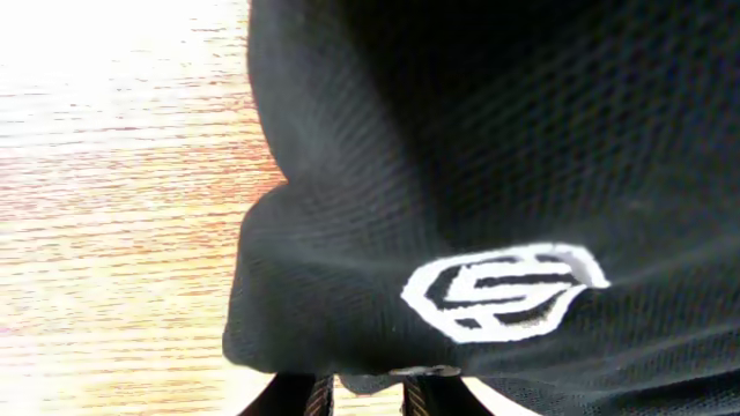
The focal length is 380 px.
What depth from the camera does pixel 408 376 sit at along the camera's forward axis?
0.247 feet

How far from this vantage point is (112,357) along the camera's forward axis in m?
0.11

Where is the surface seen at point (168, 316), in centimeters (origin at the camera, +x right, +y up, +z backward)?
(-5.5, -2.9, -10.0)

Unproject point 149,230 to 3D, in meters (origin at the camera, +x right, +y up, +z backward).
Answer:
(-0.048, -0.005, -0.081)

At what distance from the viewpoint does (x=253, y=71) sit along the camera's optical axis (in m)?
0.06

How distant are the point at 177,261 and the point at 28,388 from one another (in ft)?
0.27

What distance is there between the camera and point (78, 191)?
0.242 ft

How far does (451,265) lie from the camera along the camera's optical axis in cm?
7.2

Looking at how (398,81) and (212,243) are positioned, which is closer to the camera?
(398,81)

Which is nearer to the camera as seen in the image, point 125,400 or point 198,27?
point 198,27

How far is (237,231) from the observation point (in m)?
0.08

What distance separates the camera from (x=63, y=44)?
5.7cm

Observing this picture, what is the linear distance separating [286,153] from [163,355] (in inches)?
3.23

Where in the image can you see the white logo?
[503,290]

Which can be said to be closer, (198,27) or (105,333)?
(198,27)

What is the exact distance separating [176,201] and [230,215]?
1.1 cm

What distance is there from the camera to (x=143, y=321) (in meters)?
0.10

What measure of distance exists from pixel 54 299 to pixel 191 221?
0.154 ft
